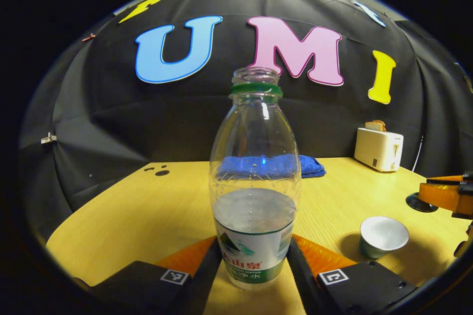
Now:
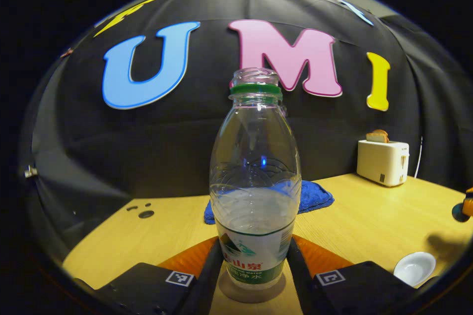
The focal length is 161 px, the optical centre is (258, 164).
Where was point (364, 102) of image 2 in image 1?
[365, 94]
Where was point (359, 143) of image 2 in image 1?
[358, 130]
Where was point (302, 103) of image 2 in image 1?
[305, 89]
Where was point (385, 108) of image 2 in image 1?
[386, 102]
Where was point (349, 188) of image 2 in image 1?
[345, 168]
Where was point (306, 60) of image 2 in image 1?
[313, 53]
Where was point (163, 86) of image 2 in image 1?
[191, 67]
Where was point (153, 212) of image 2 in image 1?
[168, 171]
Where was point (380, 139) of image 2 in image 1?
[377, 128]
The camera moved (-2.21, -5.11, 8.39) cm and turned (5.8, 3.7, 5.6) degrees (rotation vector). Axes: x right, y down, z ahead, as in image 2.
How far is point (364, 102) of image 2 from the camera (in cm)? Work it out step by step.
Same point in image 1: (365, 94)
Lens distortion: too large to triangulate
Depth ≈ 45.8 cm
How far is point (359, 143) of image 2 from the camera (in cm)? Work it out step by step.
Same point in image 1: (358, 130)
Lens distortion: too large to triangulate
Depth ≈ 52.9 cm
